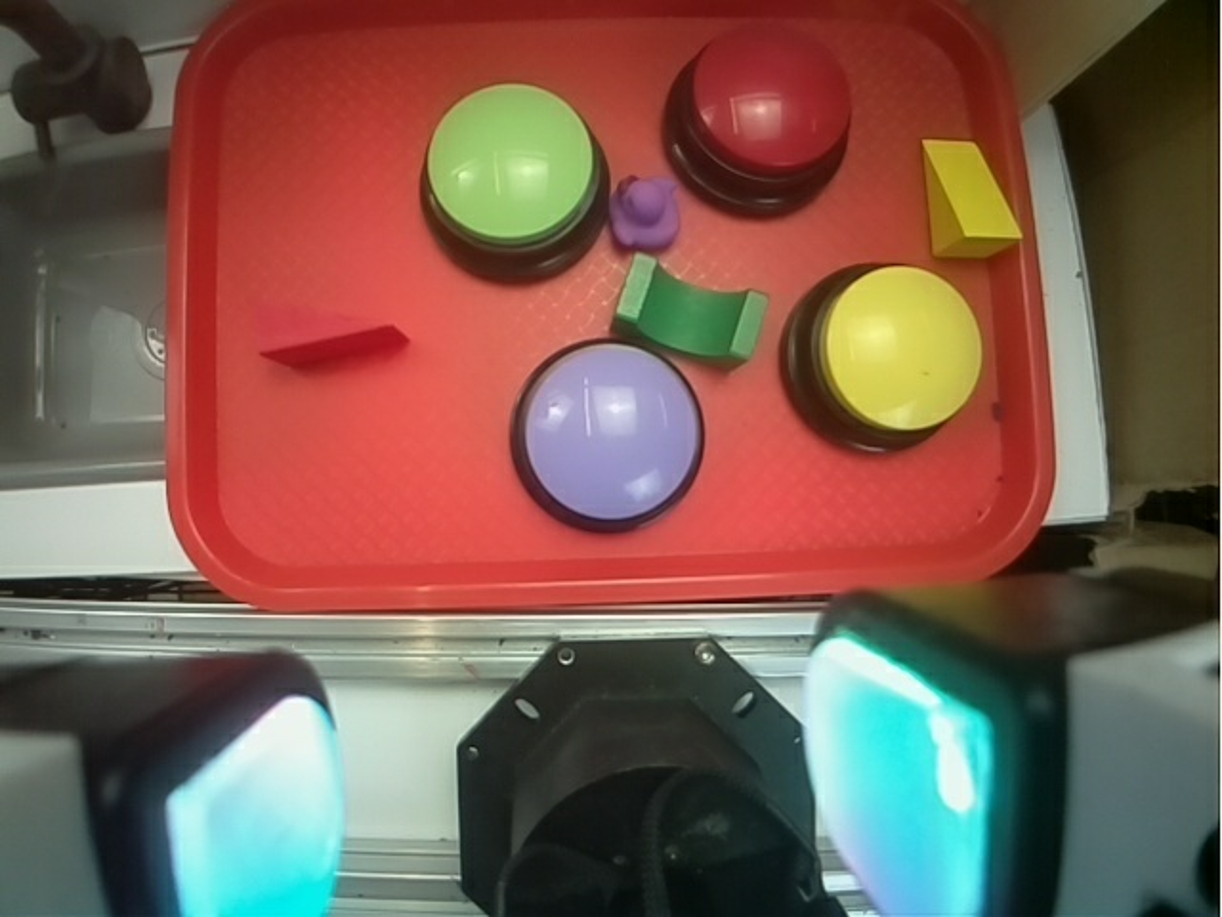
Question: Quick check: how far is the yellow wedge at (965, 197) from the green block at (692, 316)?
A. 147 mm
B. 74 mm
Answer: A

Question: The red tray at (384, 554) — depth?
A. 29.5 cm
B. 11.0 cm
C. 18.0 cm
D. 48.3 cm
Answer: A

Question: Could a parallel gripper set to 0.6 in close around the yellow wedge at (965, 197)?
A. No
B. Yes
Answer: A

